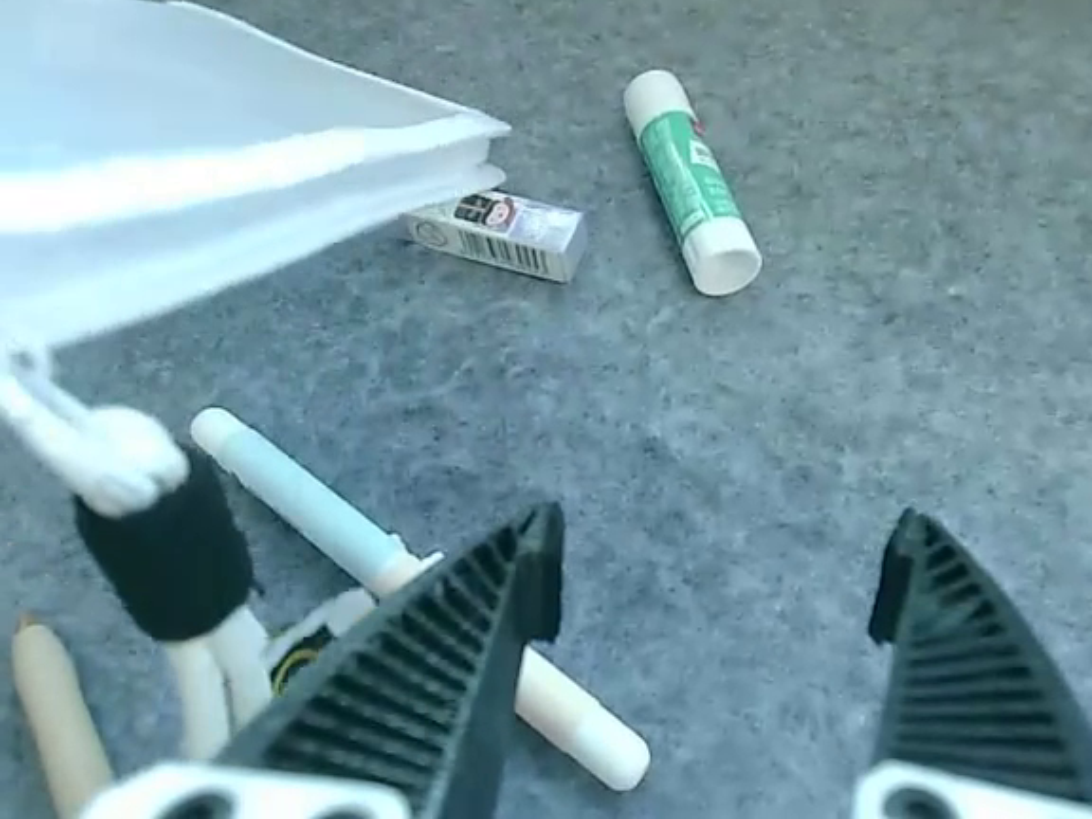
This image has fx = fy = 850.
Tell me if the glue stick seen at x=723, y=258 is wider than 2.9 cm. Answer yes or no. no
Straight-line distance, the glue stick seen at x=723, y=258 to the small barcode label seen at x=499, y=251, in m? about 0.065 m
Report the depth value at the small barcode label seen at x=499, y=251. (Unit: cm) about 24.7 cm
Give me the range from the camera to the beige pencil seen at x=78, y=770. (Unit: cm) about 17.6 cm
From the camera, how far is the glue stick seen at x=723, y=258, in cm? about 23.3 cm
